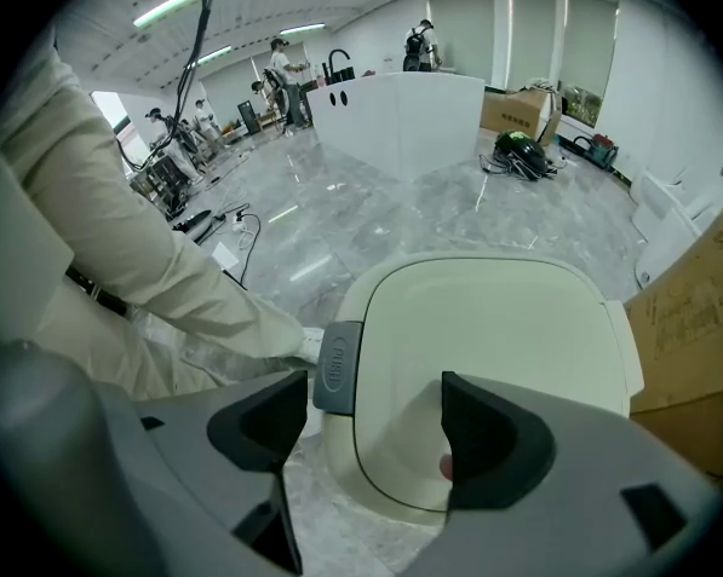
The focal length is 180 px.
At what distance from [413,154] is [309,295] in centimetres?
89.1

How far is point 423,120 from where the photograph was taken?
0.69 meters

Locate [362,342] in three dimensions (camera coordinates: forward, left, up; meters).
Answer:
(0.125, -0.001, -0.038)

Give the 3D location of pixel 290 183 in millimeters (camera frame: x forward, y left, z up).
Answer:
(1175, 524, 759)

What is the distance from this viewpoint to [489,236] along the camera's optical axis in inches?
25.22

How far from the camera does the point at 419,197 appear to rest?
2.727 feet

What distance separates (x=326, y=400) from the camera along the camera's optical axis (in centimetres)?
10.5

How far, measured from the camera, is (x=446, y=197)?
804 mm

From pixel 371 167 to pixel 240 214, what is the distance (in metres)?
0.91

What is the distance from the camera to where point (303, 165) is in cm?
133.2

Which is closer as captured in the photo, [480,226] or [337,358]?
[337,358]

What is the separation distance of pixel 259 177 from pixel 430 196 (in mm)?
1508

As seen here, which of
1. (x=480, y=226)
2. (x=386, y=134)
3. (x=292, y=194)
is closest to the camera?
(x=480, y=226)

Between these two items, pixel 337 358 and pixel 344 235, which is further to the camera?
pixel 344 235

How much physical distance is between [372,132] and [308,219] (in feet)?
2.14

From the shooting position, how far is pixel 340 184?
1.02 meters

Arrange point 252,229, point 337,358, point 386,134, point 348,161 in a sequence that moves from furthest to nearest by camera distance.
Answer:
point 348,161 → point 252,229 → point 386,134 → point 337,358

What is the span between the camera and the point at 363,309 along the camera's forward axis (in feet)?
0.46

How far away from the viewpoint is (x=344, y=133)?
3.751 ft

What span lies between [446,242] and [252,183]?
5.456ft

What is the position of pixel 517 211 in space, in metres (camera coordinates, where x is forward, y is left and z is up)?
(0.693, -0.775, 0.385)

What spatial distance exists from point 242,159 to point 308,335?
3037 mm

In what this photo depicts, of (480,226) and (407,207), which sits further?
(407,207)
